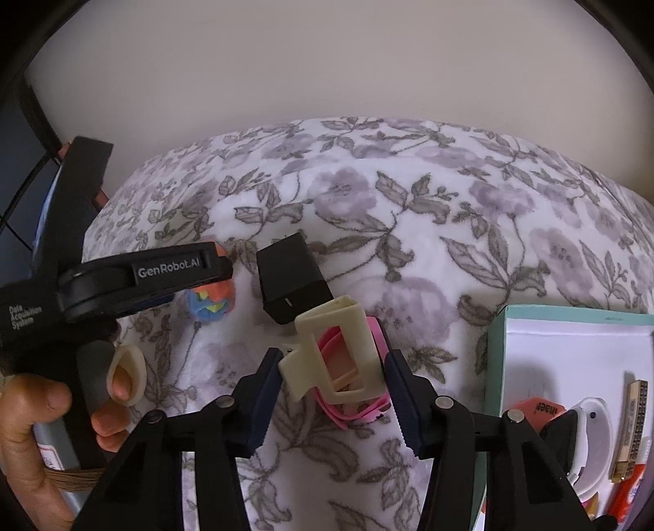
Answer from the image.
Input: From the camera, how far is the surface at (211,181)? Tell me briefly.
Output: 307 millimeters or so.
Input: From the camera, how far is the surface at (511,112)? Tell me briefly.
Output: 214 millimeters or so.
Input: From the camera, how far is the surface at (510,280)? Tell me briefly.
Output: 149 millimeters or so.
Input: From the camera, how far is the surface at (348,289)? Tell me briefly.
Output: 175 millimeters or so.
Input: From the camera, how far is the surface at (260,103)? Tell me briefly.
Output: 350 millimeters or so.
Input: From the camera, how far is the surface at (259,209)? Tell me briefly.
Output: 237 millimeters or so.
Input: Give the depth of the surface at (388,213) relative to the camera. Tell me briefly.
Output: It's roughly 201 millimeters from the lens.
